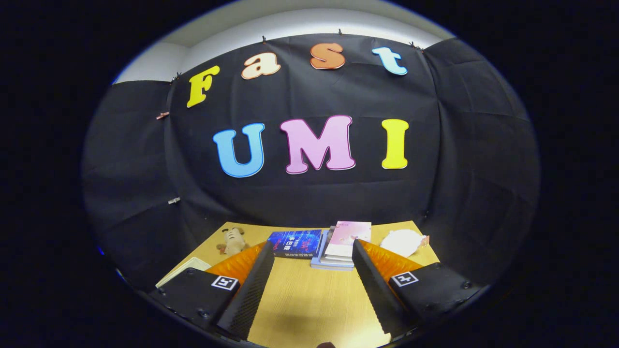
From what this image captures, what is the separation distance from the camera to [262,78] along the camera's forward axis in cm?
68.9

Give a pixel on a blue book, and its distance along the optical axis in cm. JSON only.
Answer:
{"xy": [295, 243], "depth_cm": 62.3}

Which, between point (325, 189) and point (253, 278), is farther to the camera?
point (325, 189)

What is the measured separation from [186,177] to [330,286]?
125.1cm

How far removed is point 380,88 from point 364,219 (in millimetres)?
816

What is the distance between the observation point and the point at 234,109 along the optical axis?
76.2 centimetres

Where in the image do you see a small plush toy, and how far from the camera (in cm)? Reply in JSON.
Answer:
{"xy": [232, 240], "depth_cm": 63.7}

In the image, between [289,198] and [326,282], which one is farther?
[289,198]

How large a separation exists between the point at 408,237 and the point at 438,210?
46.2 centimetres

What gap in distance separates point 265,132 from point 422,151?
84.8 centimetres

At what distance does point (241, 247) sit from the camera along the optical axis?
630mm

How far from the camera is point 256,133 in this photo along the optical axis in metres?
0.782

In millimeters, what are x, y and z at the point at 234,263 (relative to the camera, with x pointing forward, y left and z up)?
(92, 59, -71)

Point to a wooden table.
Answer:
[309,300]

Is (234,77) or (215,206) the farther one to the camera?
(215,206)

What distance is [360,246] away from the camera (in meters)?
0.124

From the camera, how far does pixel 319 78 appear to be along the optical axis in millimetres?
656

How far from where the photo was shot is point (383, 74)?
594mm

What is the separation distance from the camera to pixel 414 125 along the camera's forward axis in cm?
65.4

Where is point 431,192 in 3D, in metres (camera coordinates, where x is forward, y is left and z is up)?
(0.740, -0.686, -0.082)
